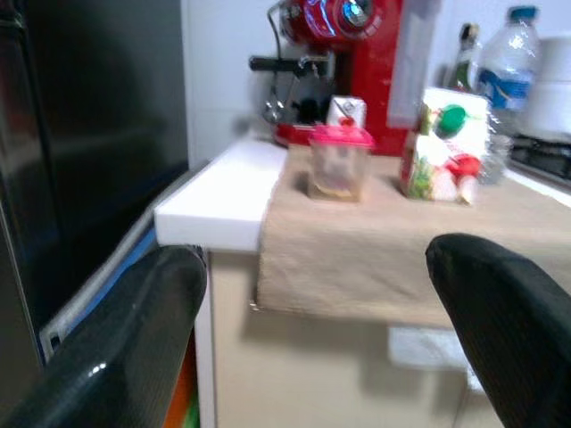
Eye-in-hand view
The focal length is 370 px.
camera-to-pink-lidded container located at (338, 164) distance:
0.348 m
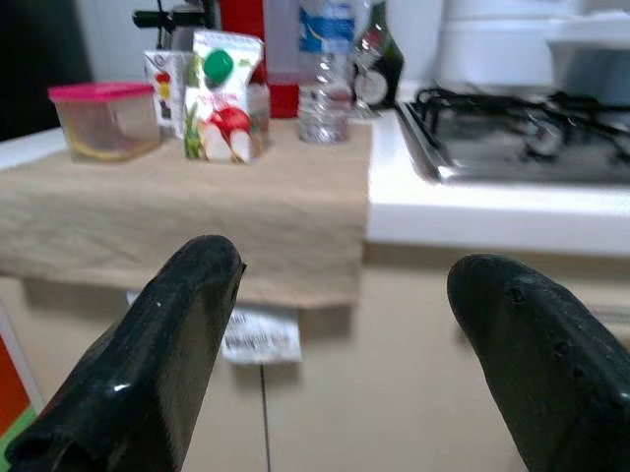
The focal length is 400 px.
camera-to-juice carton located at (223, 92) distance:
0.353 m
